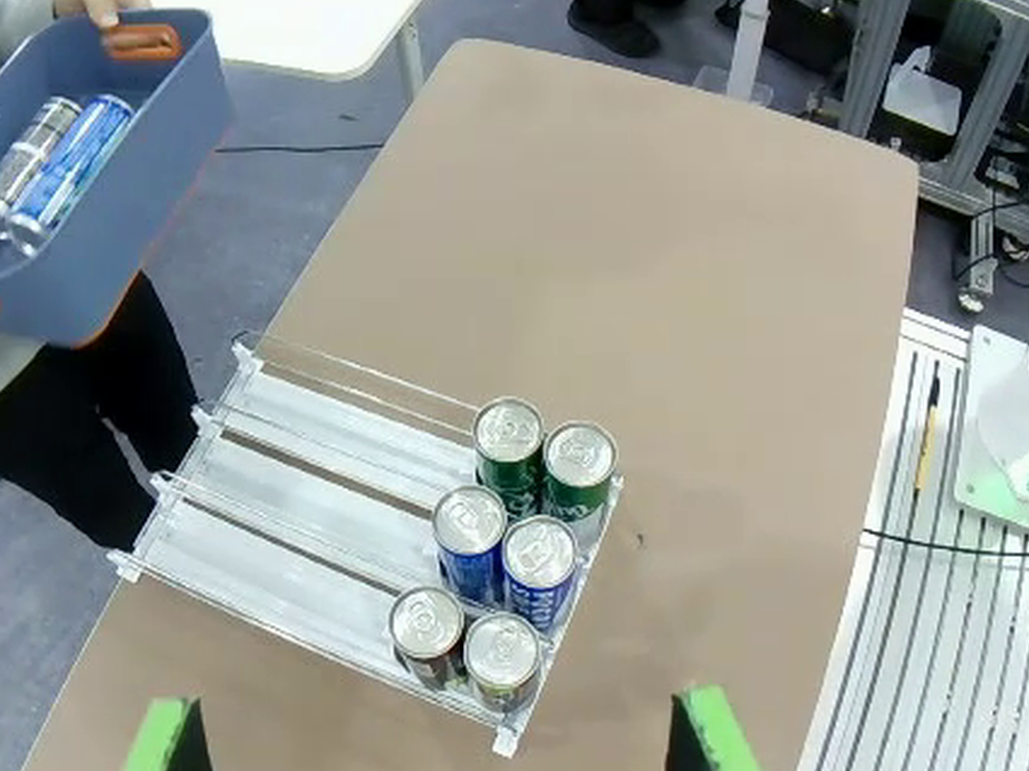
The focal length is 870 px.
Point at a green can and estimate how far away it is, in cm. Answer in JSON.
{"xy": [510, 426], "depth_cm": 62.0}
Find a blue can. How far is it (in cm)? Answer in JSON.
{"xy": [472, 516], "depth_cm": 59.0}
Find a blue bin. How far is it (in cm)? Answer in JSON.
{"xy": [59, 293], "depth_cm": 56.7}
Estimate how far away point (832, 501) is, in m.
0.720
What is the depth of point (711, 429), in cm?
76.0
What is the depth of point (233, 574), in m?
0.730
